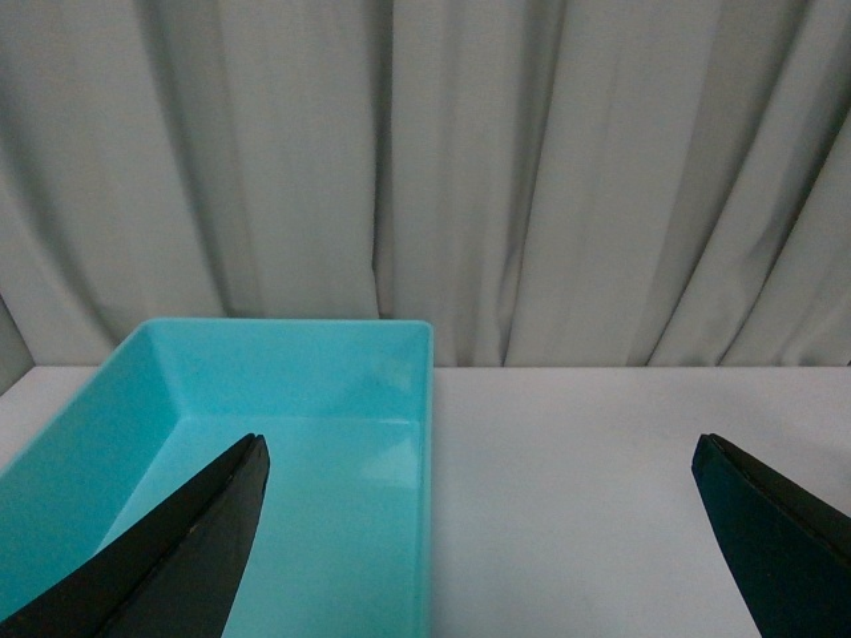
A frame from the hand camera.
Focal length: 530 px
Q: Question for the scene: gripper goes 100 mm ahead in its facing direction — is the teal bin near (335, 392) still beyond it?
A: Yes
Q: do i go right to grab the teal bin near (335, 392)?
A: No
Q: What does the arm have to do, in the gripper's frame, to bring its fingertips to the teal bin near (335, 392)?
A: Left 86 mm / down 213 mm / forward 296 mm
